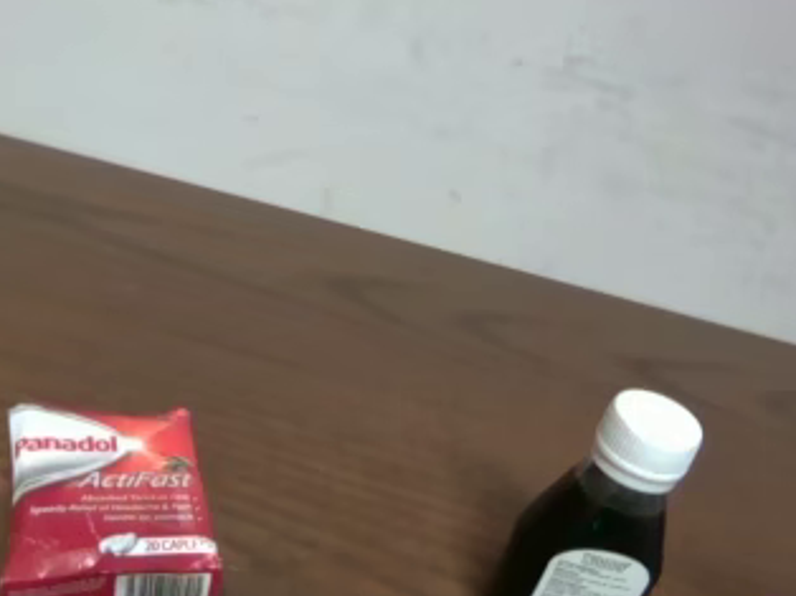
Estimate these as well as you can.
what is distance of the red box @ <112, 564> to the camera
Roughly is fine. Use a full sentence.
In this image, the depth of the red box @ <112, 564> is roughly 26 centimetres.
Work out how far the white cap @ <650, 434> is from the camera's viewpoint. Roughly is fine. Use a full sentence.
From where the picture was taken, the white cap @ <650, 434> is about 25 centimetres away.
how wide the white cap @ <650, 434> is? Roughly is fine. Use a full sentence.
A gripper closing on the white cap @ <650, 434> needs an opening of about 3 centimetres.
